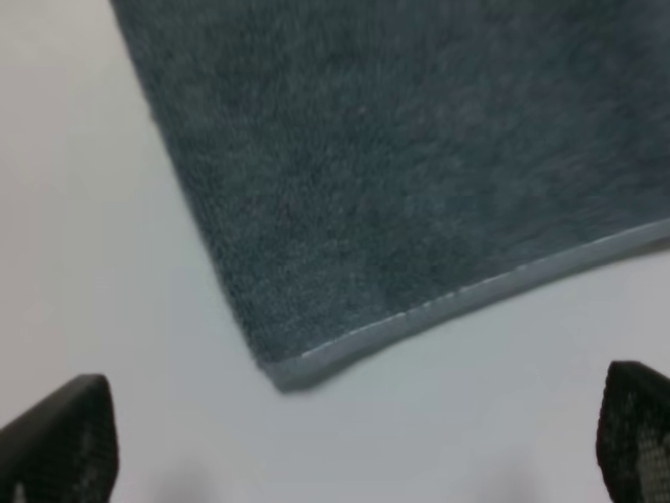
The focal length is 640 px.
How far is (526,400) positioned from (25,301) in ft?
0.503

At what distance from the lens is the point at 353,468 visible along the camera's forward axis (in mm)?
196

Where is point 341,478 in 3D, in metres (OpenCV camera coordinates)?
(0.001, 0.069, 0.196)

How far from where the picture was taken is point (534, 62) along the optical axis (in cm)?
19.6

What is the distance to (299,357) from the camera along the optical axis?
18.3 centimetres

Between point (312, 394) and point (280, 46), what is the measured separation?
0.342ft

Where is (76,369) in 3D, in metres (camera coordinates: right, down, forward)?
(-0.075, 0.034, 0.186)

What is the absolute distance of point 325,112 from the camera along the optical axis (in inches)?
7.47

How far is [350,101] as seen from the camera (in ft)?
0.625

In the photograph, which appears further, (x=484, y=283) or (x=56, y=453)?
(x=484, y=283)

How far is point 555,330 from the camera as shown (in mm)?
203

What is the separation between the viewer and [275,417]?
0.193 metres

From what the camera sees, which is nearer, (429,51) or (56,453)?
(56,453)

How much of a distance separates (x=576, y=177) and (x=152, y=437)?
0.150 metres

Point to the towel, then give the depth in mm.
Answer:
(398, 157), 192 mm

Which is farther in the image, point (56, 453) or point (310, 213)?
point (310, 213)

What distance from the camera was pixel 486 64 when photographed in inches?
7.66

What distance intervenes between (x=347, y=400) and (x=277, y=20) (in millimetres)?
115
